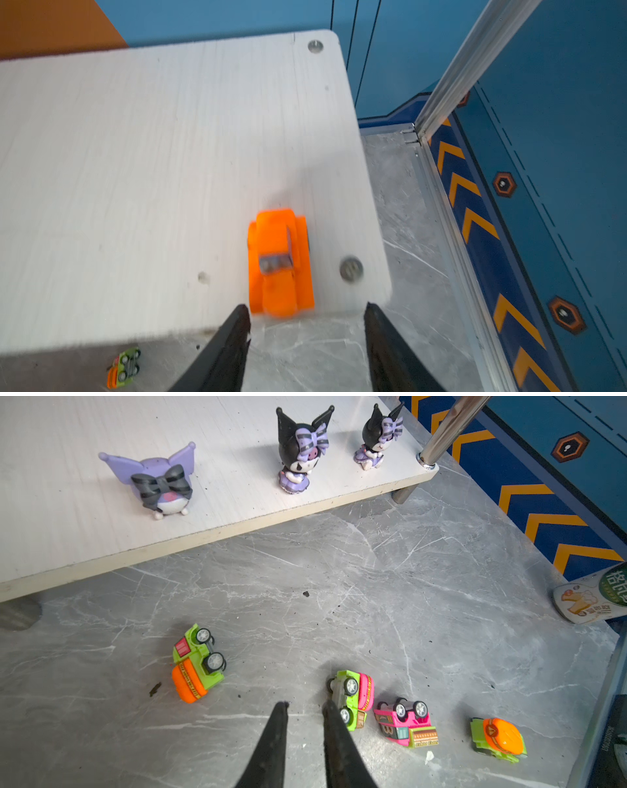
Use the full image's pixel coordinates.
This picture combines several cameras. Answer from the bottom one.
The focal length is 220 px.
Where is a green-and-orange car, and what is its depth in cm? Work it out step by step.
Pixel: (198, 664)
Endpoints: (181, 638), (209, 689)
Span in pixels = √((209 - 181)² + (689 - 638)²) = 58 px
True span ≈ 4.3 cm
Distance = focal length · true span / span in pixels = 220 · 4.3 / 58 = 16.3 cm
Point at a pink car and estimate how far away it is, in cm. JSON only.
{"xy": [405, 722], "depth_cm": 19.4}
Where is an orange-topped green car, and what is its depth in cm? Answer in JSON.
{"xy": [499, 738], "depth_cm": 20.7}
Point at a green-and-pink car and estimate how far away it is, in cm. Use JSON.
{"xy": [353, 698], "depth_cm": 19.1}
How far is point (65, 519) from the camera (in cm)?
14.8
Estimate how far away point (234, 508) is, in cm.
19.0
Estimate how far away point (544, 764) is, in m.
0.25
